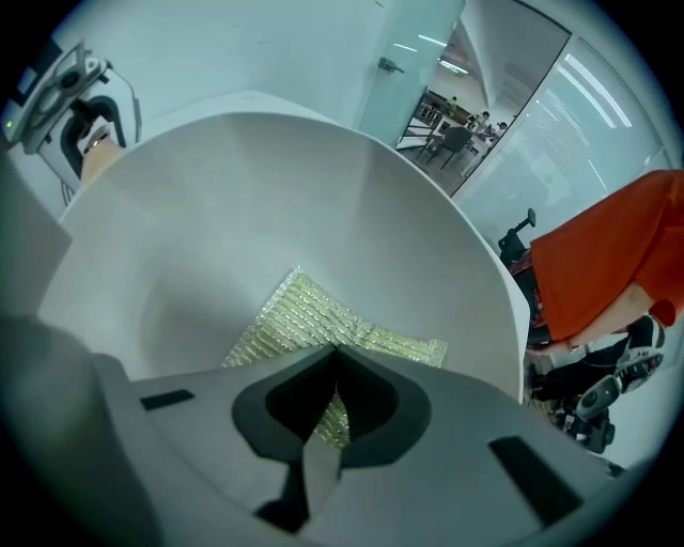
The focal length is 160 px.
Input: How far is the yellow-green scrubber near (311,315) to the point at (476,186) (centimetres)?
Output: 202.8
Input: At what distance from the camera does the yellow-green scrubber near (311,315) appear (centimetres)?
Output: 12.2
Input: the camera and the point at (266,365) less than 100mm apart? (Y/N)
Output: Y.
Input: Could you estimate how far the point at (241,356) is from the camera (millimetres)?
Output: 109
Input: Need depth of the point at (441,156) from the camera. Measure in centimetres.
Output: 232.8
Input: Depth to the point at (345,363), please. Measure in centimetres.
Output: 8.9
